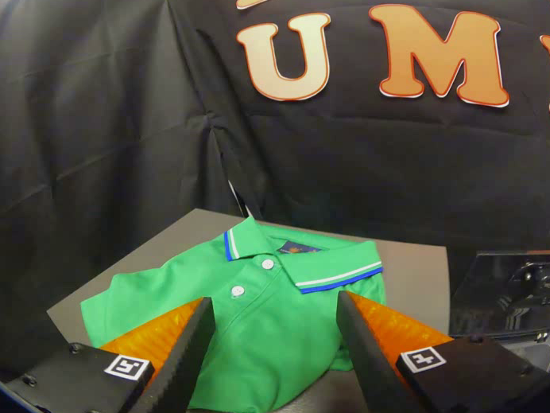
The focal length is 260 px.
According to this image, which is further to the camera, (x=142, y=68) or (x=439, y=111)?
(x=142, y=68)

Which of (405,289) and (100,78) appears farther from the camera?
(100,78)

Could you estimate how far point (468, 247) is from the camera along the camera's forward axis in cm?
69.6

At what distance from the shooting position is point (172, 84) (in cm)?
77.6

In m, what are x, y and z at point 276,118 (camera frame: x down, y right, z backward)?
(-0.342, 0.007, -0.845)

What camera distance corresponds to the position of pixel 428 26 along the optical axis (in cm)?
44.3

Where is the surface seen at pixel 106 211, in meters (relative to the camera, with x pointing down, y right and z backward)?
(0.023, -0.531, -0.698)

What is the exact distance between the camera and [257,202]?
3.634 feet

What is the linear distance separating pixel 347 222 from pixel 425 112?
50.9 centimetres

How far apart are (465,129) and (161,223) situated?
1030mm

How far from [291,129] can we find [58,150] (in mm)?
748

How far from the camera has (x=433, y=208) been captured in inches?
27.99

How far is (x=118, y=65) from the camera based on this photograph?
599 millimetres

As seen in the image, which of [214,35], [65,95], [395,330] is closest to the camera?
[395,330]

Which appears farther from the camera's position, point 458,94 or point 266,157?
point 266,157

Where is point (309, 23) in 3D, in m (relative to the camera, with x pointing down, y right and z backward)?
(-0.638, 0.109, -0.601)

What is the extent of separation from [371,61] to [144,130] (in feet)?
2.437

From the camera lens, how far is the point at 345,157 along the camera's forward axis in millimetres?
791

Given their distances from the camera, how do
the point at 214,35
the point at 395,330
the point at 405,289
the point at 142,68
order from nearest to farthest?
the point at 395,330, the point at 405,289, the point at 142,68, the point at 214,35

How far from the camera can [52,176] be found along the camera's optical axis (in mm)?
532

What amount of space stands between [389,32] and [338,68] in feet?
0.691

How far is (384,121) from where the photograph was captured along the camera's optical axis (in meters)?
0.666

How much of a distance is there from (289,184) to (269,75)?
1.485ft
